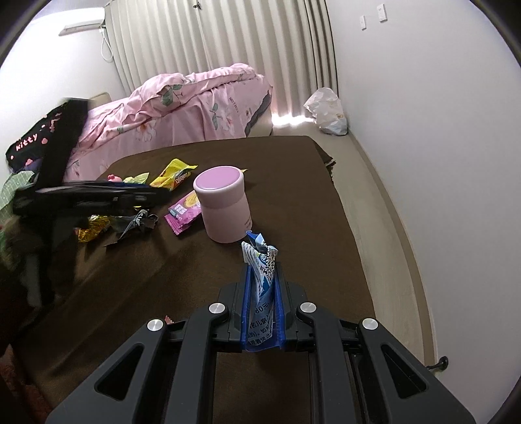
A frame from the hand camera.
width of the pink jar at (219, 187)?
It's about 4.5 cm across.
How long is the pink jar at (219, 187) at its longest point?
Best guess, 7.8 cm.
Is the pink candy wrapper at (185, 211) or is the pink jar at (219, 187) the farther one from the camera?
The pink candy wrapper.
